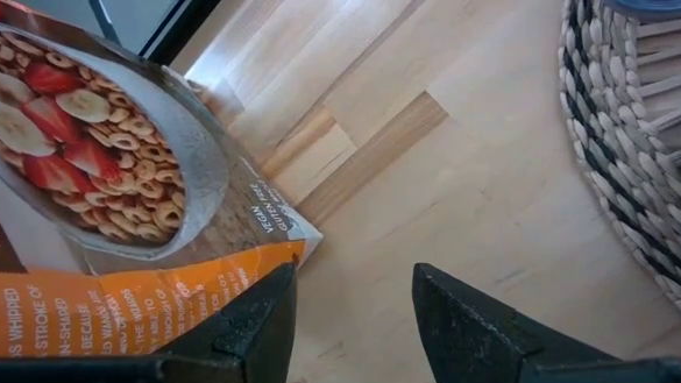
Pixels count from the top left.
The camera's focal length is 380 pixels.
The depth of the orange cereal box at 86,198 is 15.2 cm.
With the gripper as reference, the orange cereal box at 86,198 sits to the left.
The up/down move of the end effector in its own frame that lines it up with the orange cereal box at 86,198 is 0.9 cm up.
